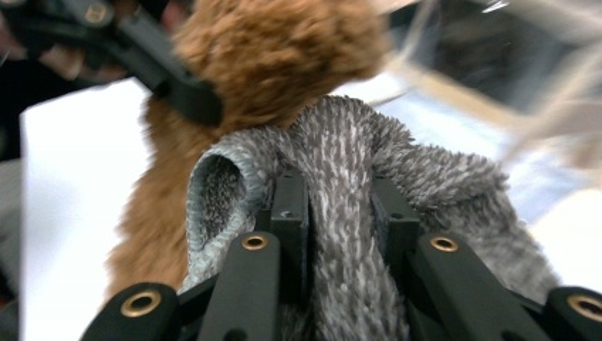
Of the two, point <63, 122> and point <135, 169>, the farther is point <63, 122>.
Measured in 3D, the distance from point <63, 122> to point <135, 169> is 0.17 m.
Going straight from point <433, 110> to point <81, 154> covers 0.46 m.
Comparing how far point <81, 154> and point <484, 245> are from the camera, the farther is point <81, 154>.
